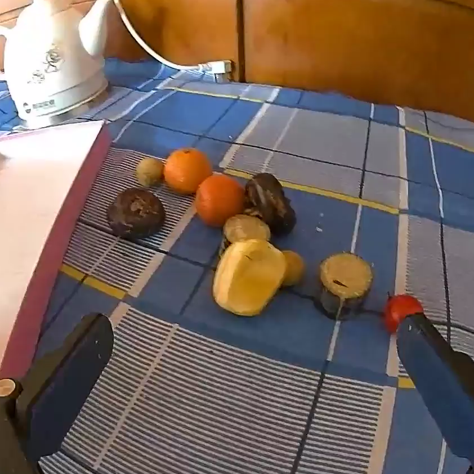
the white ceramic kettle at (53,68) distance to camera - 363 mm
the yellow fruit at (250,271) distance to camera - 203 mm
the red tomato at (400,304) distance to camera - 193 mm
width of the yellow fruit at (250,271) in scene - 39 mm
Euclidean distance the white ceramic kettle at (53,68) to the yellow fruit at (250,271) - 374 mm
